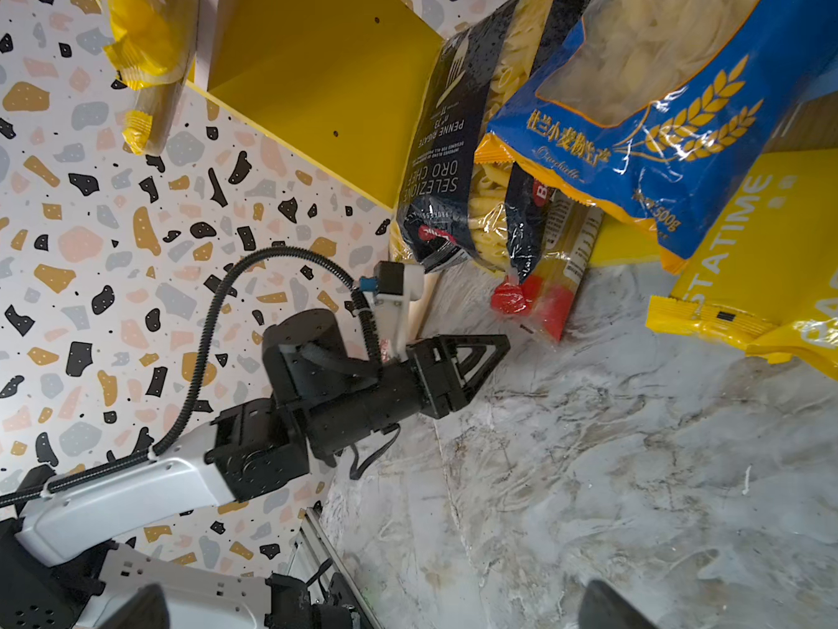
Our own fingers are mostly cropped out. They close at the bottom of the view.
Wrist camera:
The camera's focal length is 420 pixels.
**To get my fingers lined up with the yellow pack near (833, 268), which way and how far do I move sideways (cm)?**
right: 25.6 cm

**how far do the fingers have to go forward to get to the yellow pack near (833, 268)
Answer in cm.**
16.4 cm

